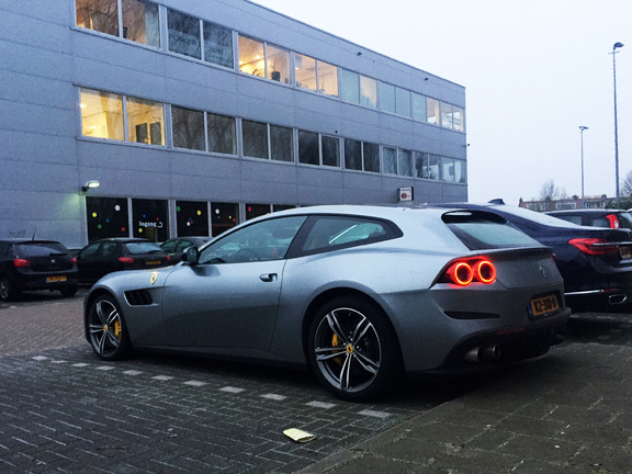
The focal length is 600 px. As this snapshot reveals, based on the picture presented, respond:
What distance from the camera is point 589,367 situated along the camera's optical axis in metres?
4.73

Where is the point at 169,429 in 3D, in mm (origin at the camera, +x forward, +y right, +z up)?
(3839, -932, -1225)

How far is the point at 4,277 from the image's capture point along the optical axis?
13578 millimetres

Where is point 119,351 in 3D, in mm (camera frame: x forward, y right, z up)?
(6089, -1986, -1156)

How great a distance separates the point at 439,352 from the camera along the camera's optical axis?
3.92 m

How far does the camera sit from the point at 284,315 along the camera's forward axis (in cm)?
465

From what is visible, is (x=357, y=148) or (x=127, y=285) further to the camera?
(x=357, y=148)

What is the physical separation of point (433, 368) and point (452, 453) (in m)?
0.95

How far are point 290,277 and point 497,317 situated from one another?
5.17 feet

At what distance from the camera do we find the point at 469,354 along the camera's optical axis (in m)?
3.93

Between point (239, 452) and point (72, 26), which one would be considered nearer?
point (239, 452)

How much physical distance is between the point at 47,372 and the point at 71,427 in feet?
6.70

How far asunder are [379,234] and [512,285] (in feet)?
3.34

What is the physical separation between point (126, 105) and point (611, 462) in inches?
806

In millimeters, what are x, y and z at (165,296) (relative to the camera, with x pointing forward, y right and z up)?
(5601, -1400, -555)

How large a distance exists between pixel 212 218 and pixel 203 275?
18655 mm

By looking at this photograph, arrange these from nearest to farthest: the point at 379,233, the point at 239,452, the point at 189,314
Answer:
the point at 239,452 < the point at 379,233 < the point at 189,314

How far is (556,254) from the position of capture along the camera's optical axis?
661cm

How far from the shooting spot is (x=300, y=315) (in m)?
4.54

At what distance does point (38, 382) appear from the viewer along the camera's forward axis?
5322 millimetres

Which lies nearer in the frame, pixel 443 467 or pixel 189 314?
pixel 443 467

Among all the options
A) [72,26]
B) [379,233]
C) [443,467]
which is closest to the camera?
[443,467]

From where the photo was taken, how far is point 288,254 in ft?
15.9
